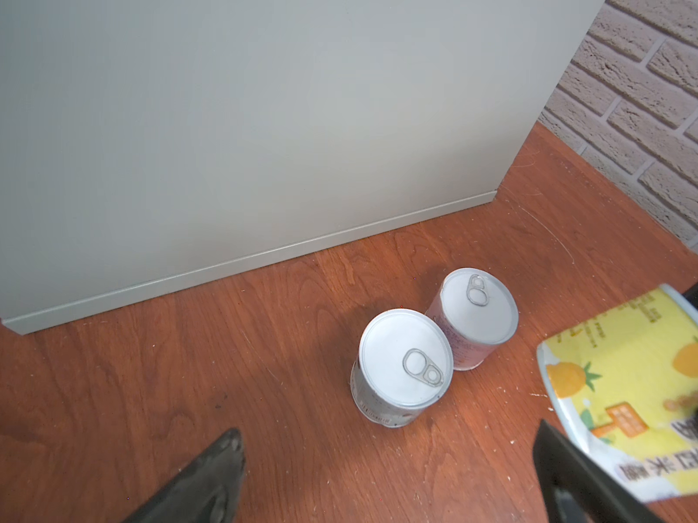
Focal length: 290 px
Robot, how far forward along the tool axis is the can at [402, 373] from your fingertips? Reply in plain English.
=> The forward offset of the can at [402, 373] from the gripper's fingertips along the gripper's pointing direction is 10.5 cm.
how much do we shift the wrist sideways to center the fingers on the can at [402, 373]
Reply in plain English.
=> I need to move sideways to line up with the can at [402, 373], and the move is 1.1 cm to the right.
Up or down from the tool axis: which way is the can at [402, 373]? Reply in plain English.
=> To aim directly at the can at [402, 373], the end effector must shift, in its own frame, down.
